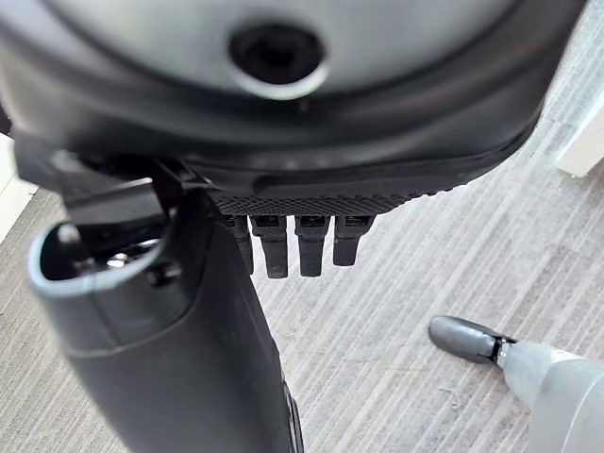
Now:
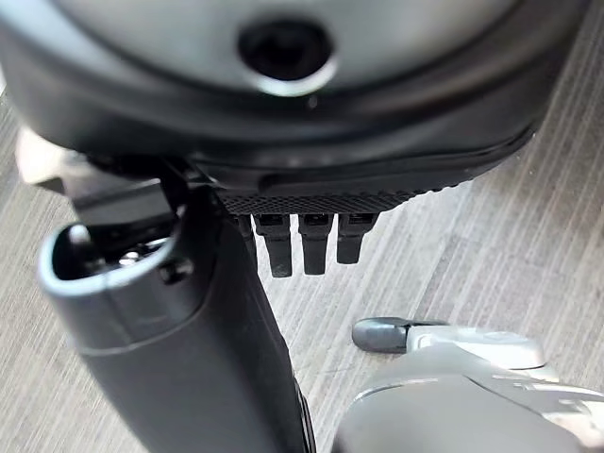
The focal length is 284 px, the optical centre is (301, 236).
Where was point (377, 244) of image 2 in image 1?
[470, 246]
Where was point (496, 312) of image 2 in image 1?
[602, 335]
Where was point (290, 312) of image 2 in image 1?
[363, 303]
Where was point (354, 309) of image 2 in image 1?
[435, 309]
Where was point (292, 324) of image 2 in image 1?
[364, 314]
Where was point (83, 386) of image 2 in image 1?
hidden
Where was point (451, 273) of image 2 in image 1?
[554, 286]
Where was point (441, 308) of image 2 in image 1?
[537, 322]
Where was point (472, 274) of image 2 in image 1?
[579, 290]
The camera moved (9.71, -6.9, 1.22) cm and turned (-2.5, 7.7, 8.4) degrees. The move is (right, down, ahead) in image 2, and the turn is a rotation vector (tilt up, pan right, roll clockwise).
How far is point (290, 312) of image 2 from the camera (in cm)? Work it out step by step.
Match in image 1: (363, 303)
Lens distortion: small
With the camera's turn undone = (363, 303) rotated by (2.5, -7.7, -8.4) degrees = (332, 282)
Parallax in x = 332 - 290 = 42 px
Pixels from centre = 332 - 301 = 31 px
Depth = (focal length × move right - pixels from centre × move ahead) / parallax = (284 × 9.71 - 31 × 1.22) / 42 = (2757.64 - 37.82) / 42 = 2719.82 / 42 = 64.8 cm
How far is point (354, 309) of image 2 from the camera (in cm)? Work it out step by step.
Match in image 1: (435, 309)
Lens distortion: small
With the camera's turn undone = (435, 309) rotated by (2.5, -7.7, -8.4) degrees = (398, 276)
Parallax in x = 398 - 354 = 44 px
Pixels from centre = 398 - 301 = 97 px
Depth = (focal length × move right - pixels from centre × move ahead) / parallax = (284 × 9.71 - 97 × 1.22) / 44 = (2757.64 - 118.34) / 44 = 2639.3 / 44 = 60.0 cm
